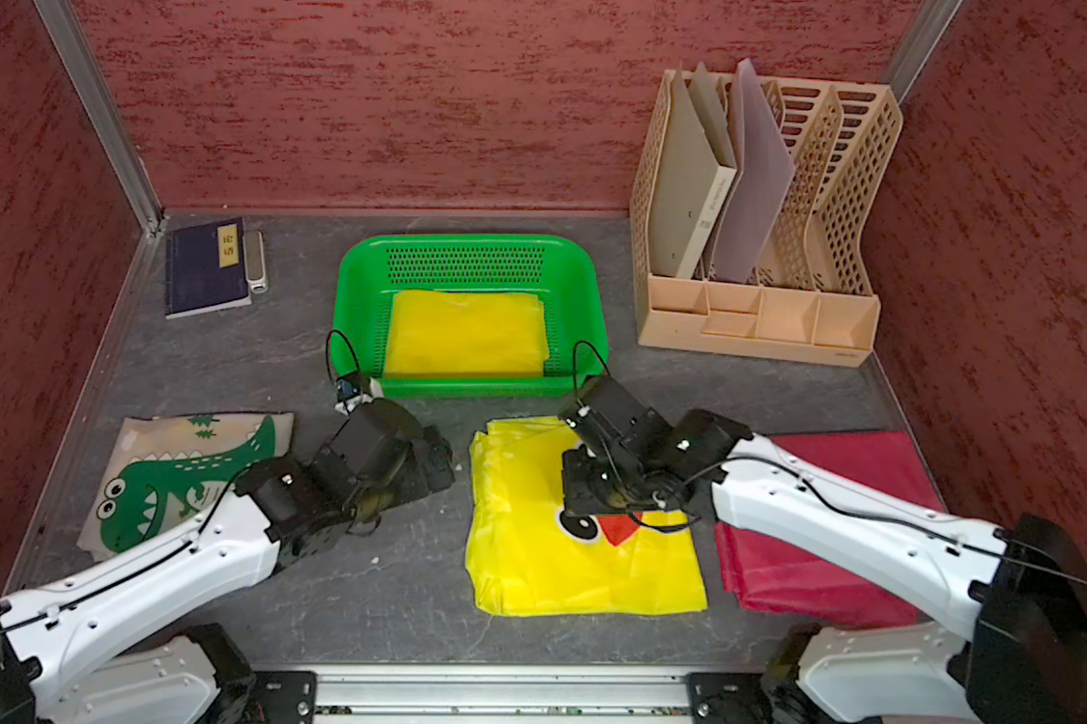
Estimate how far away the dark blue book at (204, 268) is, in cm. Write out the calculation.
Endpoints: (164, 275), (244, 260)
True span: about 13.1 cm
Span in the image = sqrt((244 - 164)^2 + (275 - 260)^2) = 81 px
Focal length: about 700 px
Distance from the camera = focal length * true span / span in the image = 700 * 13.1 / 81 = 113.2 cm
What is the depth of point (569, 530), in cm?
86.0
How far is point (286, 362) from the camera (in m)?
1.039
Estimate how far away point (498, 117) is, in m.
1.112
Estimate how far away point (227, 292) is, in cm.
110.9
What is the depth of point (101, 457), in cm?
93.4
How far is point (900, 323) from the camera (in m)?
1.051
